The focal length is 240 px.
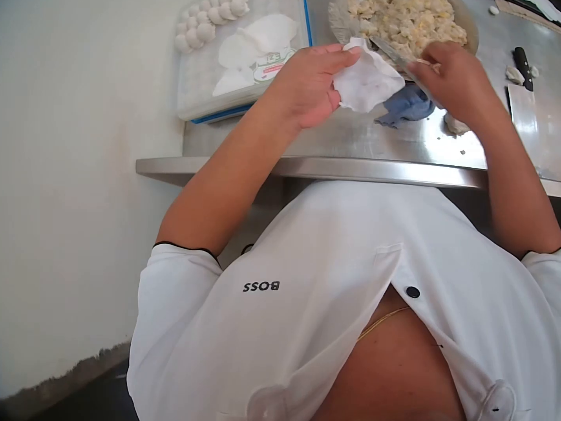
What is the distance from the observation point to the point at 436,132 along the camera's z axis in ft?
1.256

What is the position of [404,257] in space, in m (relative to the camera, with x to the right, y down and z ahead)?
(0.101, 0.040, 0.177)

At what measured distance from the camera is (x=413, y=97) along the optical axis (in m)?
0.377

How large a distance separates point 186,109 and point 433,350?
547 mm

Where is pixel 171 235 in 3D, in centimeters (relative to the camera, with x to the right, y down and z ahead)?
(-14.0, 3.3, 28.7)

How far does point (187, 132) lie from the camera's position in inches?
22.42

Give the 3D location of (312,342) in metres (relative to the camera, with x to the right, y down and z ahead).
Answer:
(0.019, 0.085, 0.138)

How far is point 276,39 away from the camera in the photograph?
36.6 centimetres

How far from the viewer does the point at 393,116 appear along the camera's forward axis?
39.9cm

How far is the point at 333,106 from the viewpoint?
0.269 m

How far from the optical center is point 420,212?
0.742 feet

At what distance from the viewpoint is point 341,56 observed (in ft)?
0.690

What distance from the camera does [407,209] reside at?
0.233 meters
